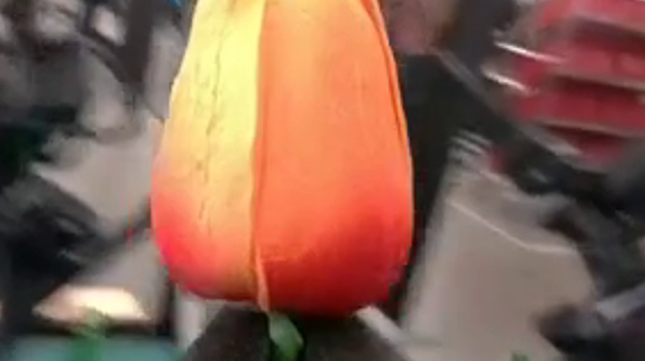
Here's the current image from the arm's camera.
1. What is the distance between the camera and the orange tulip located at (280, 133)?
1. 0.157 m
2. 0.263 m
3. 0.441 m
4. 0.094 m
4
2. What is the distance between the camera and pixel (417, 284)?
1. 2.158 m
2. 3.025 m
2
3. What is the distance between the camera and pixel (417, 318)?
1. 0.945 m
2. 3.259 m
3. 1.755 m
2
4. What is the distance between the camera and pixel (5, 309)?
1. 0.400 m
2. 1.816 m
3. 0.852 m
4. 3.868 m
1
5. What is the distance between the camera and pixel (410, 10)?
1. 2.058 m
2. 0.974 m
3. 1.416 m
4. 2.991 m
4
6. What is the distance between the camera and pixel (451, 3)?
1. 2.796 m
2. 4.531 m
1
